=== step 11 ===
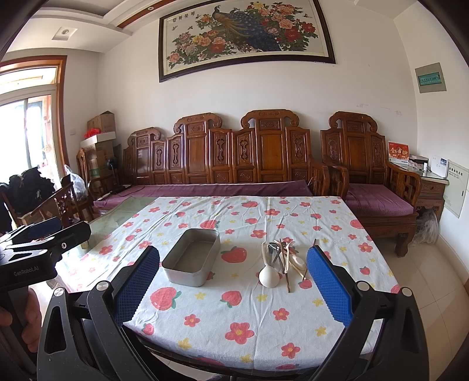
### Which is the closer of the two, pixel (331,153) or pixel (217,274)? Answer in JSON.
{"estimate": "pixel (217,274)"}

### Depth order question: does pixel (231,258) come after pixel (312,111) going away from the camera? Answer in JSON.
{"estimate": false}

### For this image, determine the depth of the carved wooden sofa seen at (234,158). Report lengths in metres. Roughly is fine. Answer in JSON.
{"estimate_m": 1.6}

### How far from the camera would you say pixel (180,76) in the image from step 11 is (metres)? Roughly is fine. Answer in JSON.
{"estimate_m": 1.5}

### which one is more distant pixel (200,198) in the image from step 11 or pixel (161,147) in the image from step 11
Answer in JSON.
{"estimate": "pixel (161,147) in the image from step 11"}

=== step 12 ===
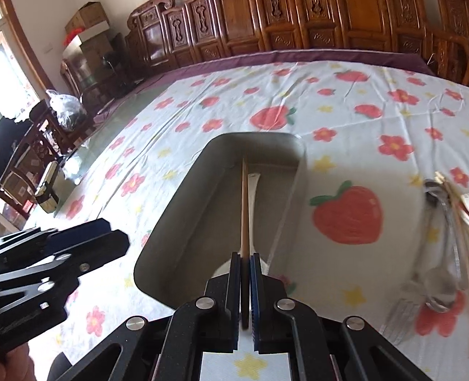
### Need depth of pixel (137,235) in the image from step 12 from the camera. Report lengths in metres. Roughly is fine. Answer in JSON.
{"estimate_m": 0.3}

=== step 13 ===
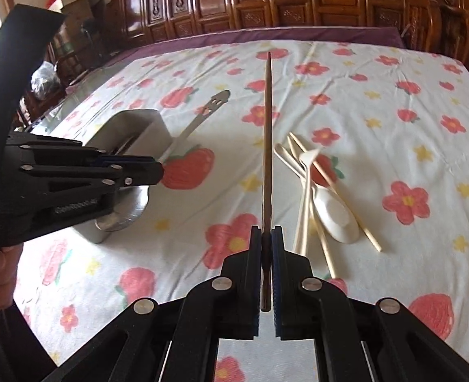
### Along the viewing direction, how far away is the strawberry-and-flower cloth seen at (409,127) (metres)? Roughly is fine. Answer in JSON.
{"estimate_m": 0.3}

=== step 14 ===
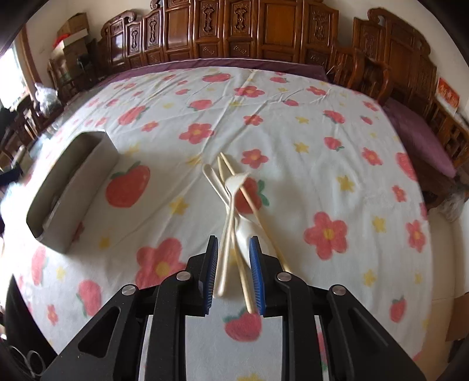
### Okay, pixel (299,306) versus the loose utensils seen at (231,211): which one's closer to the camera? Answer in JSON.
{"estimate": "pixel (299,306)"}

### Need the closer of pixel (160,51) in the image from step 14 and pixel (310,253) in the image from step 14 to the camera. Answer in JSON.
{"estimate": "pixel (310,253) in the image from step 14"}

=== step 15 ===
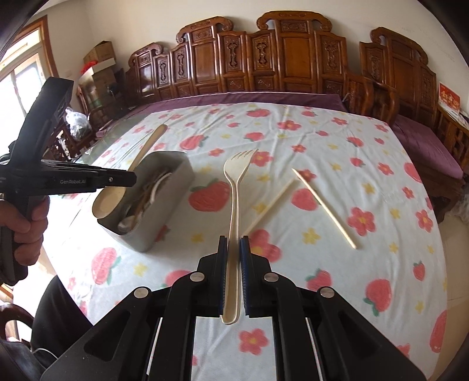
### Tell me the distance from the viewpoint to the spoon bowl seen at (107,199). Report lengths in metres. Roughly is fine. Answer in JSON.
{"estimate_m": 0.2}

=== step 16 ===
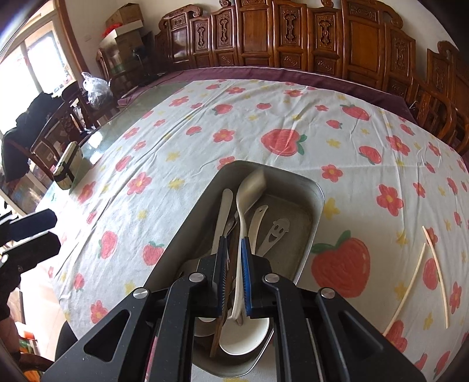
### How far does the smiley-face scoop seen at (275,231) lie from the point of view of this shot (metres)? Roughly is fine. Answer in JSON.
{"estimate_m": 0.2}

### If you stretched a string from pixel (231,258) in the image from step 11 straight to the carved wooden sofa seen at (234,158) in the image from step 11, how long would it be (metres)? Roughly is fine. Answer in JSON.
{"estimate_m": 1.2}

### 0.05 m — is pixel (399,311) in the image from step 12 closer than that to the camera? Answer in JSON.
{"estimate": false}

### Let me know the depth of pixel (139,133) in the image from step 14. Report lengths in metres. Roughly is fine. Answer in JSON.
{"estimate_m": 0.3}

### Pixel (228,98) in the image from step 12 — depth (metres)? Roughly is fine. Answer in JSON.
{"estimate_m": 0.5}

